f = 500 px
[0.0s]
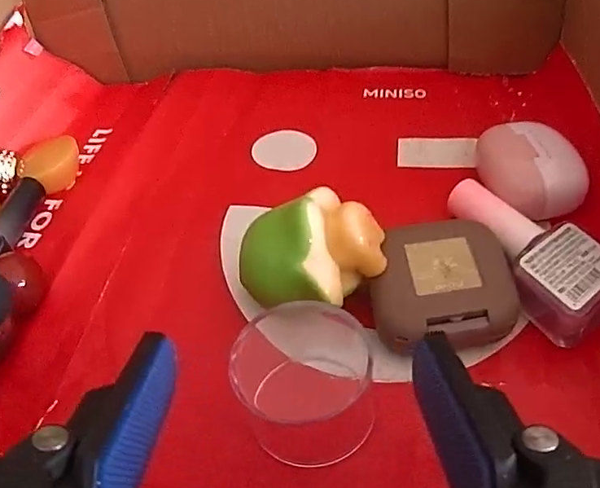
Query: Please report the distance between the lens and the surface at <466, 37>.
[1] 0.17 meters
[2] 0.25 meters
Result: 2
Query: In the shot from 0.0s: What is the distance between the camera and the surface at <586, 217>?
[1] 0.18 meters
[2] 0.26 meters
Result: 1
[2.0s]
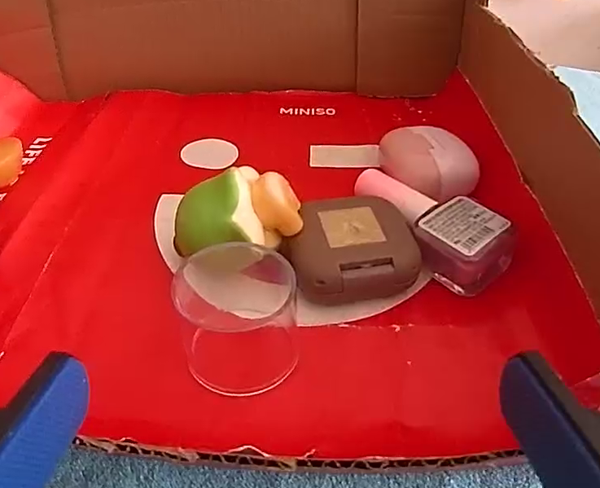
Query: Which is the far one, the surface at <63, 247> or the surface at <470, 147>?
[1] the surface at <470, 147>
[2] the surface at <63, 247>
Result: 1
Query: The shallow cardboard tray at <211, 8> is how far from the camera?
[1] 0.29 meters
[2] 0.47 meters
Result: 1
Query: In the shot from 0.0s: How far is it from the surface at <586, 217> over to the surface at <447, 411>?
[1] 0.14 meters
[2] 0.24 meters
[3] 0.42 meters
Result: 1
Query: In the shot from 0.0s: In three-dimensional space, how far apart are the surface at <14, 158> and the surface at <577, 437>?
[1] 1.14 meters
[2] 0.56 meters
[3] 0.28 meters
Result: 3
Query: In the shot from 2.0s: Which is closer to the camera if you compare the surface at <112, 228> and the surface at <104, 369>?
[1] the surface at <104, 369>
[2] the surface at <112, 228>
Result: 1
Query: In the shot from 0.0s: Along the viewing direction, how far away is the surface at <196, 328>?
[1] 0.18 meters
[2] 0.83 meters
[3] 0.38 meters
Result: 1
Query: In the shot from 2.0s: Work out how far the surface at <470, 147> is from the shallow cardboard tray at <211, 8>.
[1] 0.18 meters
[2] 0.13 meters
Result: 1
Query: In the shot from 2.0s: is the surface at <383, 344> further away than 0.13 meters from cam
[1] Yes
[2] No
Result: 1
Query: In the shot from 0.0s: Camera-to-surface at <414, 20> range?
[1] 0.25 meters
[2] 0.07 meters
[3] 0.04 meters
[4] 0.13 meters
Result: 1
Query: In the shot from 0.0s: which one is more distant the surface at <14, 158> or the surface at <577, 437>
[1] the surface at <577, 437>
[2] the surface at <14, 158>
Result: 2
